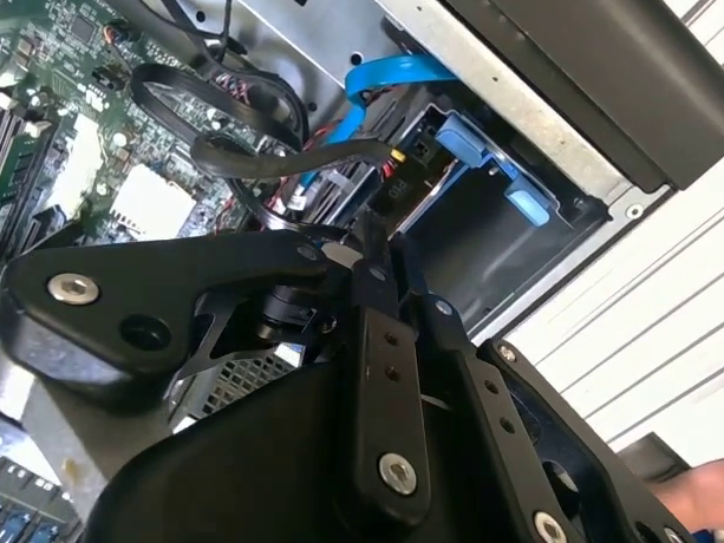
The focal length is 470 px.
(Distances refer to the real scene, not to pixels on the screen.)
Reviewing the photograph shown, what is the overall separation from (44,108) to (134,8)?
89 mm

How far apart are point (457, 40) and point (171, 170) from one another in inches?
9.36

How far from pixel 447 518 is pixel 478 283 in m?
0.14

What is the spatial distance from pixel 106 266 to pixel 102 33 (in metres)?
0.26

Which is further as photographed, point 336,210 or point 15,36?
point 15,36

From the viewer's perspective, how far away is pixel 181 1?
0.889 feet

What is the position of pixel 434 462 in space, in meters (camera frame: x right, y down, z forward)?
(0.012, 0.033, 0.080)

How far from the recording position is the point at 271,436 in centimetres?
7.2

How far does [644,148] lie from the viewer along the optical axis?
0.13 metres

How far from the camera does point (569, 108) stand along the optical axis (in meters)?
0.13

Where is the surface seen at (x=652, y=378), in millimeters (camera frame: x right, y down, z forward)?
(237, 87, 377)

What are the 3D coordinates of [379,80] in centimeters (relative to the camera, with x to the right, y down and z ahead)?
(0.5, -5.7, 13.9)

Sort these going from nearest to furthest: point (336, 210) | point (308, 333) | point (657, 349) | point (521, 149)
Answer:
point (308, 333)
point (521, 149)
point (336, 210)
point (657, 349)

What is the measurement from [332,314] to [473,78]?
0.08m

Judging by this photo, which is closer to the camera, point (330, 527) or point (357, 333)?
point (330, 527)

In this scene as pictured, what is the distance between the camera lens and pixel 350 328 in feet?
0.32

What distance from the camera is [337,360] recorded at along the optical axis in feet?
0.32

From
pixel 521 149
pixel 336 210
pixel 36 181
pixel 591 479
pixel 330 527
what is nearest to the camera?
pixel 330 527

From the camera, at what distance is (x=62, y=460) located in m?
0.07

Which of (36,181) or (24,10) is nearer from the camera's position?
(24,10)

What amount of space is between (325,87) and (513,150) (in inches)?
6.60

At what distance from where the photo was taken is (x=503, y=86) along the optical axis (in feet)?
0.43

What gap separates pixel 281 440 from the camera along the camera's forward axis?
0.07 meters
